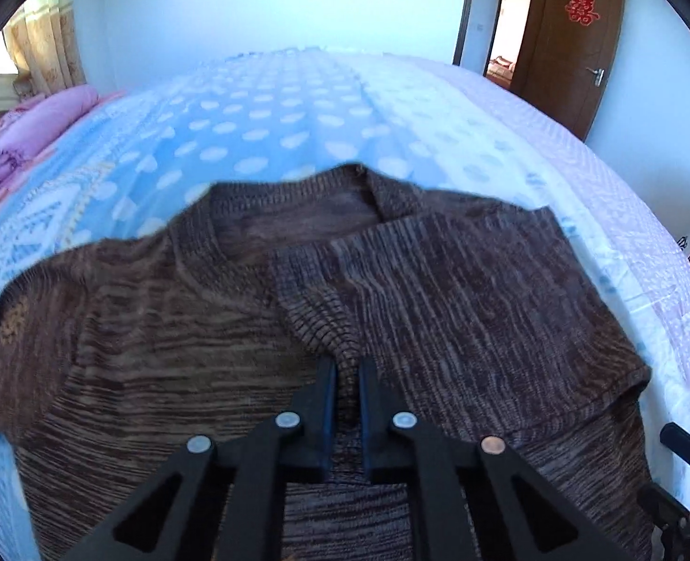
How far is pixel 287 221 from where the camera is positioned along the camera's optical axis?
191mm

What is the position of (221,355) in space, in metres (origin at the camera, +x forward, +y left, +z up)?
(0.132, 0.062, -0.037)

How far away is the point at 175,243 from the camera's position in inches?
6.68

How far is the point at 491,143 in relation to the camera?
1.031ft

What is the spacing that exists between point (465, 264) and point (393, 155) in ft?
0.484

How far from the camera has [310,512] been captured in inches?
3.54

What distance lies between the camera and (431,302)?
0.147 metres

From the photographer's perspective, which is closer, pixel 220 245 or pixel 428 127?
pixel 220 245

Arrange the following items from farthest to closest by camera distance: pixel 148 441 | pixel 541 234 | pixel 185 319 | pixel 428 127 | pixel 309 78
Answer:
pixel 309 78
pixel 428 127
pixel 541 234
pixel 185 319
pixel 148 441

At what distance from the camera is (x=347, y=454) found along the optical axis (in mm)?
106

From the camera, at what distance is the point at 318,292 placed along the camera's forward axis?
0.153 metres

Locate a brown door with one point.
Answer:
(575, 50)

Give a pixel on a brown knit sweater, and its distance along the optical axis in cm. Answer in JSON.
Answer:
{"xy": [471, 309], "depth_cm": 14.5}

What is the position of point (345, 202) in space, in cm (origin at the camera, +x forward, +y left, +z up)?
(19.7, 0.0, 5.4)

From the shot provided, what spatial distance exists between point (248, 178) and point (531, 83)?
267.5cm

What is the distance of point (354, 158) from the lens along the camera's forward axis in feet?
0.818

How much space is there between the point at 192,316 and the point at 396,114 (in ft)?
1.113

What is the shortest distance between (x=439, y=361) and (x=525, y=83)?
278.0 cm

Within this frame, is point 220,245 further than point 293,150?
No
